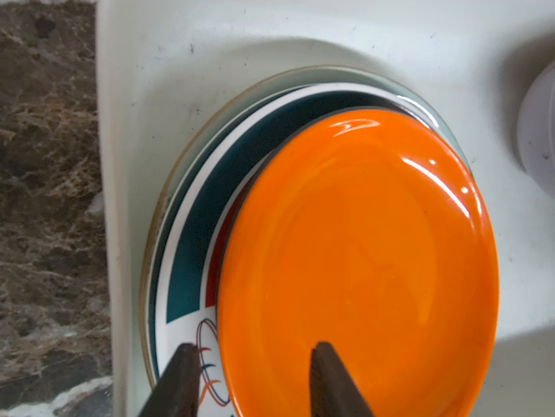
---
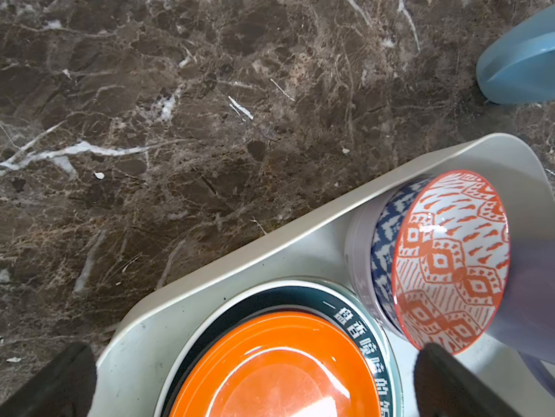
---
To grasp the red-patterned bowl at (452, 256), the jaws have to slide right.
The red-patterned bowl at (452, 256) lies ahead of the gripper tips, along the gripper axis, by 14.9 cm.
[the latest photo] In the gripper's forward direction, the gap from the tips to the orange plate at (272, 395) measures 7.4 cm.
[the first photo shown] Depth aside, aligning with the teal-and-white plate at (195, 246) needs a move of 2.2 cm left and 0.6 cm up.
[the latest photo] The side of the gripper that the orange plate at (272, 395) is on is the right.
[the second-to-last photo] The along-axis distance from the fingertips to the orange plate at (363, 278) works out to 5.9 cm.
